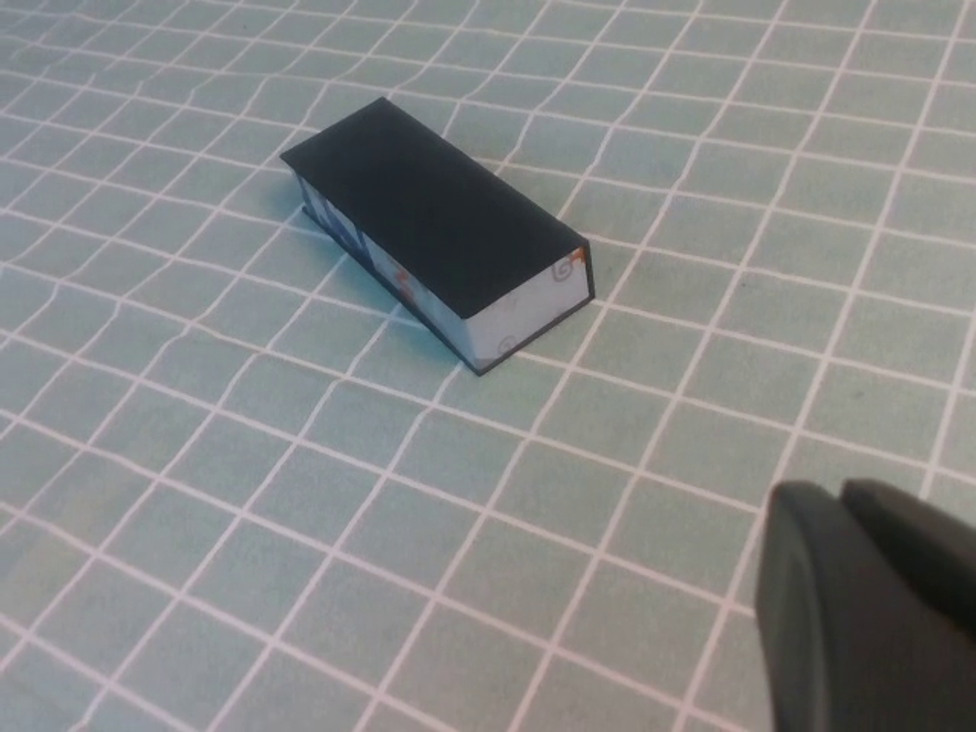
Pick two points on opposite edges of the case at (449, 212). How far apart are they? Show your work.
Physical size ≈ 7.6 cm
Endpoints: (383, 284), (489, 171)
Apparent size = √((489 − 383)² + (284 − 171)²) = 155 px
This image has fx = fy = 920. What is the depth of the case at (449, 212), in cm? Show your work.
Depth = focal length × physical size ÷ apparent size = 920 × 7.6 ÷ 155 = 45.1 cm
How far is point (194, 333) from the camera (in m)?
0.464
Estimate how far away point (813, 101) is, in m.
0.505
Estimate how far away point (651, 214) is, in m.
0.469
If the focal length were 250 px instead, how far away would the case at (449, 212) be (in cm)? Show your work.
Depth = focal length × physical size ÷ apparent size = 250 × 7.6 ÷ 155 = 12.3 cm
